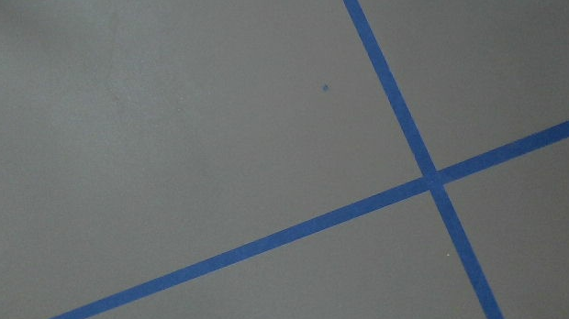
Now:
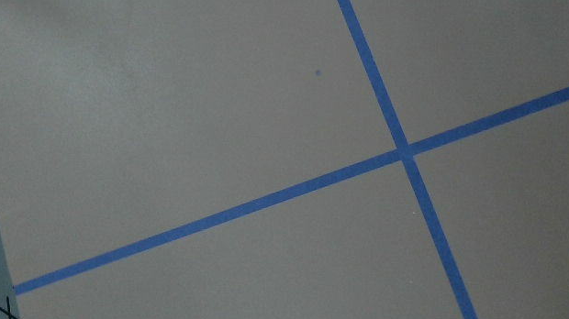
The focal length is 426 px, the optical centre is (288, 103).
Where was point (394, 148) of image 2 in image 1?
[420, 175]
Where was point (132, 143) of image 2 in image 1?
[119, 174]
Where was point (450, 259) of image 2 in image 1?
[492, 309]
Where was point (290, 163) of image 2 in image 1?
[297, 195]
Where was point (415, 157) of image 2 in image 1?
[445, 186]
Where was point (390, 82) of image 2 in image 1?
[411, 96]
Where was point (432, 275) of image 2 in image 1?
out of view
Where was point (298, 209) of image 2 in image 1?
[308, 249]
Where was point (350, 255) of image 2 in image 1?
[370, 304]
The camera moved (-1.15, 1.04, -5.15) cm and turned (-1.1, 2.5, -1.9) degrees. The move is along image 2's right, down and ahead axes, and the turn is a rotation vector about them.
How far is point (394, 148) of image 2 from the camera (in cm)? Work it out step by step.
In image 1: (420, 175)
Lens distortion: small
Corrected for the turn = (420, 175) rotated by (1.1, -2.5, 1.9) degrees = (397, 170)
Disparity in y = 170 - 148 = 22 px
Pixels from centre = 170 - 103 = 67 px
Depth = (focal length * move down - pixels from centre * move ahead) / disparity = (426 * 1.04 - 67 * (-5.15)) / 22 = (443.04 - (-345.05)) / 22 = 788.09 / 22 = 35.8 cm
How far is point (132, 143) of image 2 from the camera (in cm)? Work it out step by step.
In image 1: (119, 174)
Lens distortion: small
Corrected for the turn = (119, 174) rotated by (1.1, -2.5, 1.9) degrees = (95, 161)
Disparity in x = 95 - 132 = -37 px
Pixels from centre = 95 - 288 = -193 px
Depth = (focal length * move right - pixels from centre * move ahead) / disparity = (426 * (-1.15) - (-193) * (-5.15)) / (-37) = (-489.9 - 993.95) / (-37) = -1483.85 / (-37) = 40.1 cm
